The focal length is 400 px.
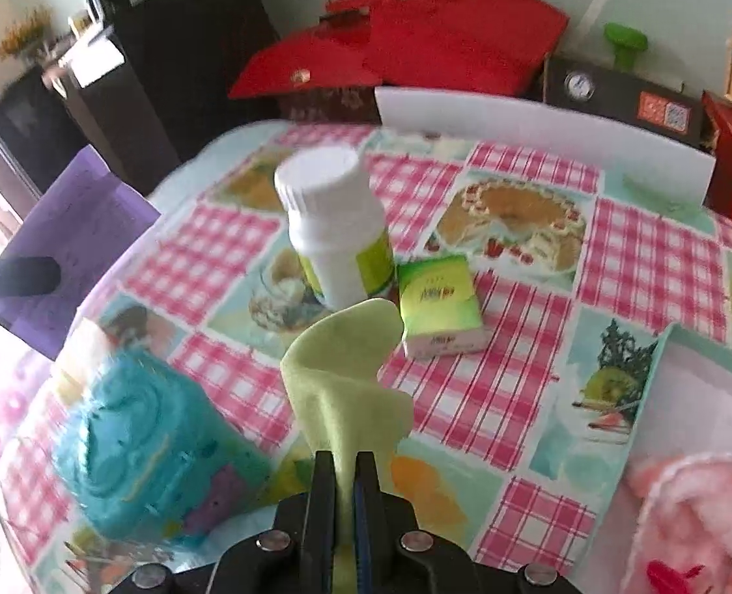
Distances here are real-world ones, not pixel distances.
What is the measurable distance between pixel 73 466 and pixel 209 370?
0.134m

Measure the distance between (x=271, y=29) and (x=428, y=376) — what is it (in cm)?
79.5

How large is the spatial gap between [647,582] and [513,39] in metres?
0.504

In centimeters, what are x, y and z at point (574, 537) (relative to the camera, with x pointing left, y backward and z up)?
(-10.4, -14.8, -11.0)

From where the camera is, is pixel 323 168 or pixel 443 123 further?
pixel 443 123

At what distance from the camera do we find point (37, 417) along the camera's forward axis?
26.5 centimetres

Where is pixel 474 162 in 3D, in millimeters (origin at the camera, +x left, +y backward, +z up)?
(-103, -357, 130)

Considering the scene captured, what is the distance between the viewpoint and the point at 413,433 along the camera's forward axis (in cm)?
20.4

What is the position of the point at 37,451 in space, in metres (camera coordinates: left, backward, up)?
(0.286, -0.241, -0.123)

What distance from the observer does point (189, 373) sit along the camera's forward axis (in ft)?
0.869

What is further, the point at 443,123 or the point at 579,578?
the point at 443,123

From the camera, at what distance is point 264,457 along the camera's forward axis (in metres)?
0.202

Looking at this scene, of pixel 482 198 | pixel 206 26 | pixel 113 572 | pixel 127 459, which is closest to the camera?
pixel 127 459

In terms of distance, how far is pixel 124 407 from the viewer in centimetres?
14.5

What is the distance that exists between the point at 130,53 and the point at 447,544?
0.761 meters

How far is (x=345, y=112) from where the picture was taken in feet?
2.163

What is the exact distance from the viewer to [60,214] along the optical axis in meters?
0.155

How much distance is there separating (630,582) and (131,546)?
279 mm

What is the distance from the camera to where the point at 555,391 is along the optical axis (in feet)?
0.663

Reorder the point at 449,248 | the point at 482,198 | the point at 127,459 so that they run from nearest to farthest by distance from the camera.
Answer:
the point at 127,459, the point at 449,248, the point at 482,198

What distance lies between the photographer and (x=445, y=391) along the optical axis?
21.7cm

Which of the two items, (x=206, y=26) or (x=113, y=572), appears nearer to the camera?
(x=113, y=572)

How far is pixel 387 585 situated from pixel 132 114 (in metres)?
0.832
